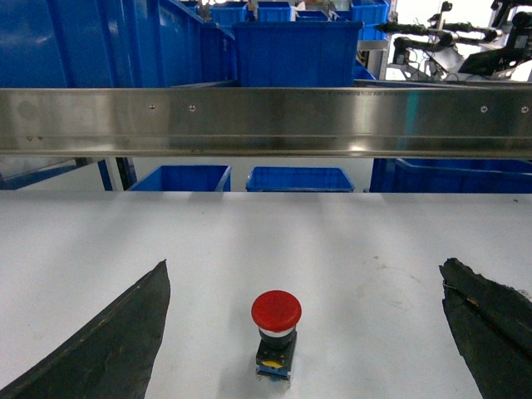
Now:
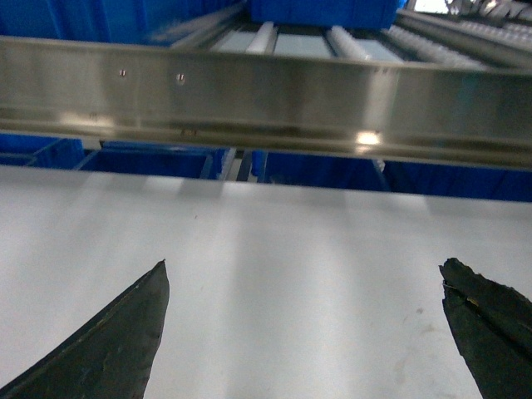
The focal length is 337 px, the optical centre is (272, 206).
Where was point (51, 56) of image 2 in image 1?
[105, 98]
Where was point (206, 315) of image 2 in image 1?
[214, 267]
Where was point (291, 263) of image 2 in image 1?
[277, 236]
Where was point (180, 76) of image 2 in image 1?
[192, 106]
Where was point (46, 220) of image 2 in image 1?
[87, 220]
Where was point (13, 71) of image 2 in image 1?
[77, 110]
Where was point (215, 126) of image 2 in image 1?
[217, 141]
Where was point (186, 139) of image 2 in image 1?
[199, 153]
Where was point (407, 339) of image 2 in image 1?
[366, 273]
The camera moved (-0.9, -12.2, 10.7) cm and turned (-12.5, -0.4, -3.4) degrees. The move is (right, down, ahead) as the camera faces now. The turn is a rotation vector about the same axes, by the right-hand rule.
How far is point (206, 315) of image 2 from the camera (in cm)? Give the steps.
Same point in image 1: (214, 267)
Lens distortion: small
With the camera's turn undone = (214, 267) rotated by (12.5, 0.4, 3.4) degrees = (216, 189)
Parallax in y = 189 - 315 = -126 px
Pixels from centre = 189 - 206 = -17 px
Depth = (focal length * move down - pixels from centre * move ahead) / parallax = (337 * (-12.2) - (-17) * 10.7) / (-126) = (-4111.4 - (-181.9)) / (-126) = -3929.5 / (-126) = 31.2 cm
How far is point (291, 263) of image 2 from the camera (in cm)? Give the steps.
Same point in image 1: (277, 236)
Lens distortion: small
With the camera's turn undone = (277, 236) rotated by (12.5, 0.4, 3.4) degrees = (280, 163)
Parallax in y = 163 - 263 = -100 px
Pixels from centre = 163 - 206 = -43 px
Depth = (focal length * move down - pixels from centre * move ahead) / parallax = (337 * (-12.2) - (-43) * 10.7) / (-100) = (-4111.4 - (-460.1)) / (-100) = -3651.3 / (-100) = 36.5 cm
